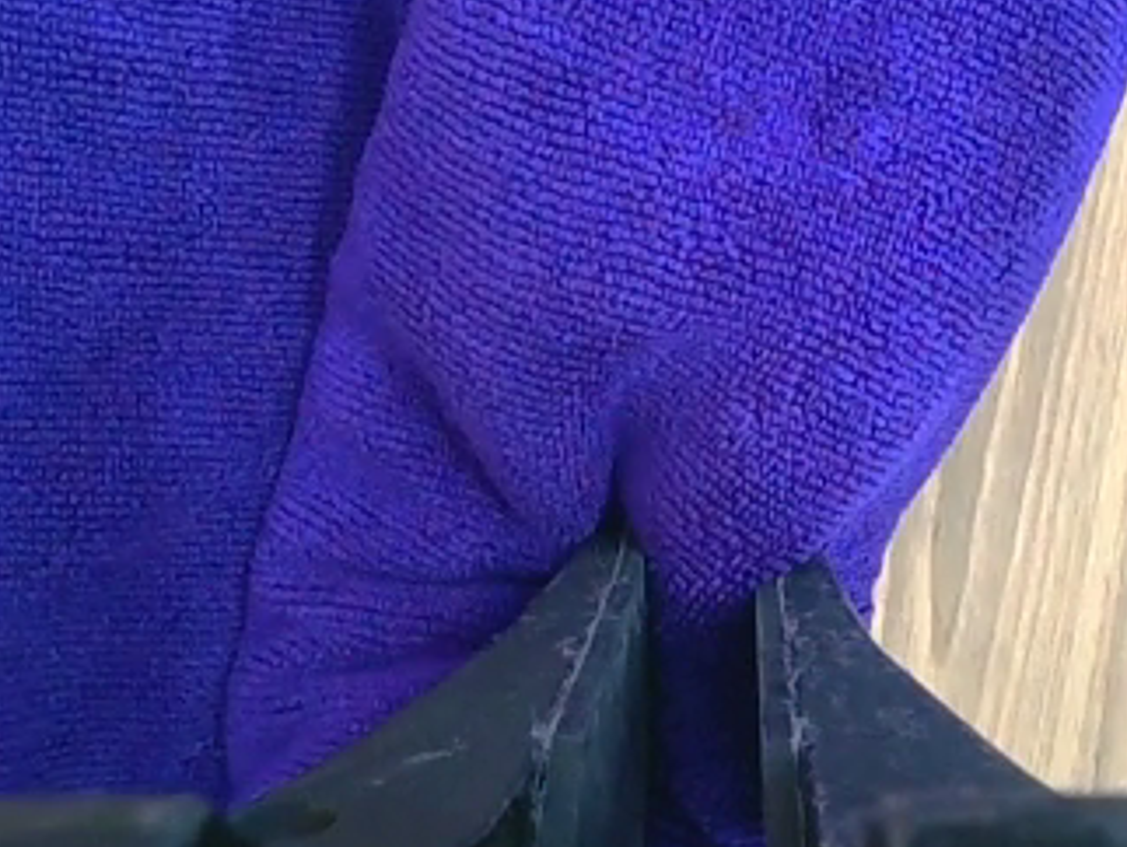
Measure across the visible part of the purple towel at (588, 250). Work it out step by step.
Actual size ≈ 6.3 cm
Endpoints: (363, 175), (984, 382)
Size in the image = √((984 − 363)² + (382 − 175)²) = 655 px
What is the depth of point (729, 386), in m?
0.125
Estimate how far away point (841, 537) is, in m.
0.132
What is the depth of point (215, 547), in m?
0.148
